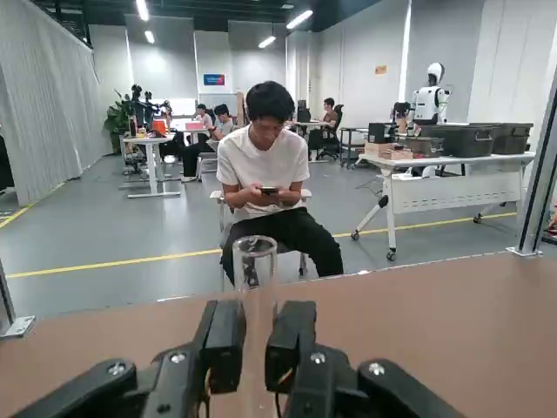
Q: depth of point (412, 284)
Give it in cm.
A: about 69.6 cm
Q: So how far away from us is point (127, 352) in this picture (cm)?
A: about 50.5 cm
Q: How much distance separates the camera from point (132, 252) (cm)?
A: about 267.2 cm
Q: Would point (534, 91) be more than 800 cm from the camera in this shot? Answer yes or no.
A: no
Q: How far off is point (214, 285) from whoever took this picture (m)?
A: about 2.209 m
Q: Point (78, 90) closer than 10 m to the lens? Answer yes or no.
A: yes
